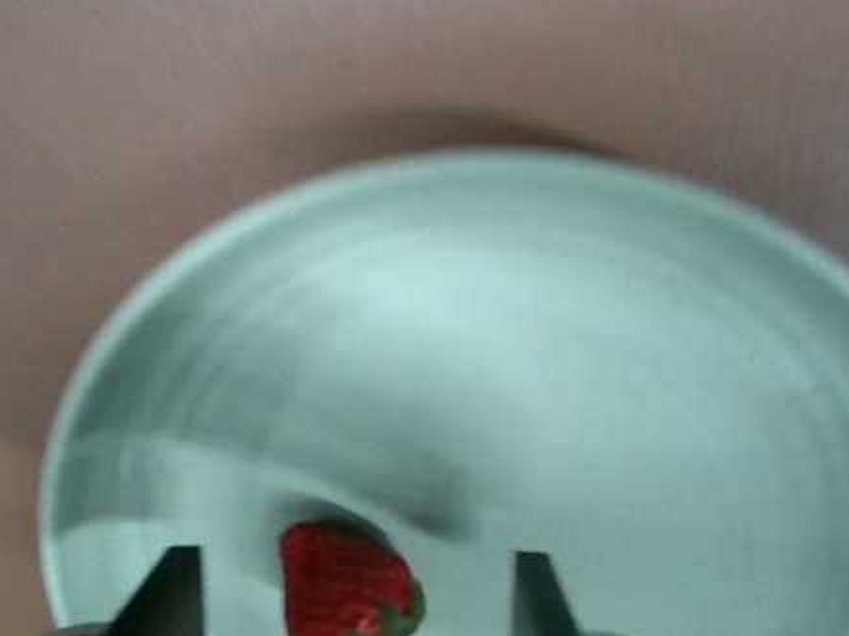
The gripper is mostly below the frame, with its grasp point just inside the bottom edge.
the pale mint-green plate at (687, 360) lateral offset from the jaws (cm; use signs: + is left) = -6.9
